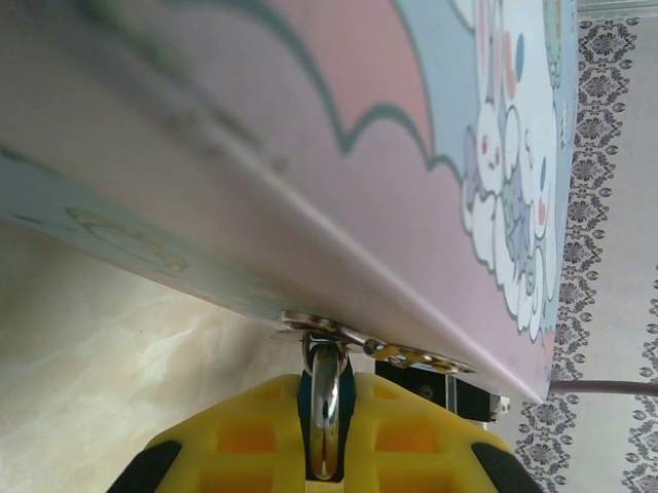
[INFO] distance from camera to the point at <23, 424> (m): 0.088
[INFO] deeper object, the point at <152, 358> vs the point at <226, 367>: point at <226, 367>
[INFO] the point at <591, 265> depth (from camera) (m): 0.569
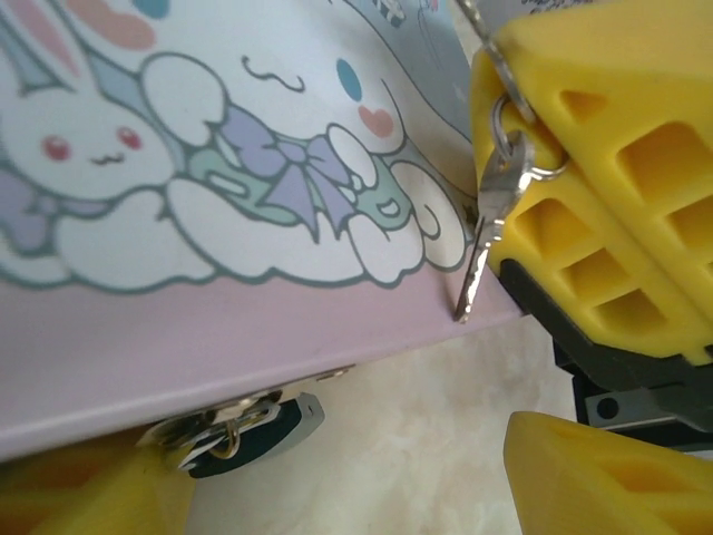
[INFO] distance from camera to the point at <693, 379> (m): 0.080
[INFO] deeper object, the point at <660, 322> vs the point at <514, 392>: point at <514, 392>
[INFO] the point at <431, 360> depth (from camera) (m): 0.193
